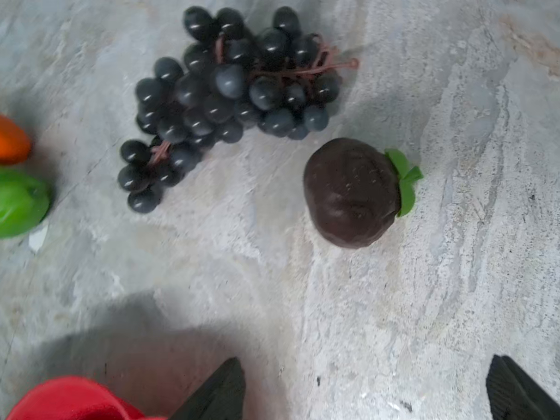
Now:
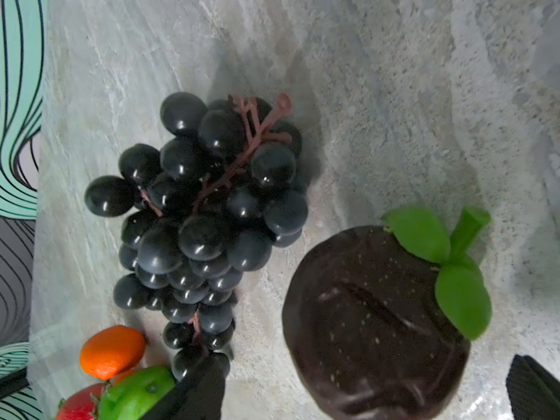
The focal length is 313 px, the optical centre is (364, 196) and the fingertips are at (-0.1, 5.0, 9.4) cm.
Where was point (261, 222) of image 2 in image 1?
[297, 112]
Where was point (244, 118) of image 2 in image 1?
[319, 52]
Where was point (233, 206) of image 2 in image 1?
[291, 91]
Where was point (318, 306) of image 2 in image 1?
[348, 157]
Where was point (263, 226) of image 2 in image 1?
[297, 114]
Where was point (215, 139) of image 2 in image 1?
[302, 50]
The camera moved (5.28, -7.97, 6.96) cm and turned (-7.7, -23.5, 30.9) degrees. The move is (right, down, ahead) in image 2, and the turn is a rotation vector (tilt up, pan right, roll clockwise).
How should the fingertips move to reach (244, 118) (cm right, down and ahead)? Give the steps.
Same point in image 1: (319, 52)
Lens distortion: small
Corrected for the turn = (319, 52) rotated by (7.7, 23.5, -30.9) degrees = (361, 16)
Shift in x = 361 − 244 = 117 px
Pixels from centre = 361 − 364 = -3 px
Depth = (focal length × move right − pixels from centre × move ahead) / shift = (313 × 5.28 − (-3) × 6.96) / 117 = (1652.64 − (-20.88)) / 117 = 1673.52 / 117 = 14.3 cm
Right of the camera ≈ -5.6 cm
Down from the camera ≈ -3.3 cm
From the fingertips = (right, down, depth) − fingertips = (-5.6, -3.3, 14.3) − (-0.1, 5.0, 9.4) = (-5.5, -8.3, 4.9) cm
Would closing now pinch that exact spot? no
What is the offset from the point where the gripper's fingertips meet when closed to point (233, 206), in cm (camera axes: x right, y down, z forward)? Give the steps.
Same point in image 1: (291, 91)
Lens distortion: small
Corrected for the turn = (291, 91) rotated by (7.7, 23.5, -30.9) degrees = (360, 69)
Shift in y = 69 − 206 = -137 px
Pixels from centre = 69 − 196 = -127 px
Depth = (focal length × move down − pixels from centre × move ahead) / shift = (313 × (-7.97) − (-127) × 6.96) / (-137) = (-2494.61 − (-883.92)) / (-137) = -1610.69 / (-137) = 11.8 cm
Right of the camera = (x − centre x) × depth / focal length = (233 − 364) × 11.8 / 313 = -4.9 cm
Down from the camera = (y − centre y) × depth / focal length = (206 − 196) × 11.8 / 313 = 0.4 cm
From the fingertips = (right, down, depth) − fingertips = (-4.9, 0.4, 11.8) − (-0.1, 5.0, 9.4) = (-4.8, -4.6, 2.4) cm
Would closing now pinch that exact spot? no
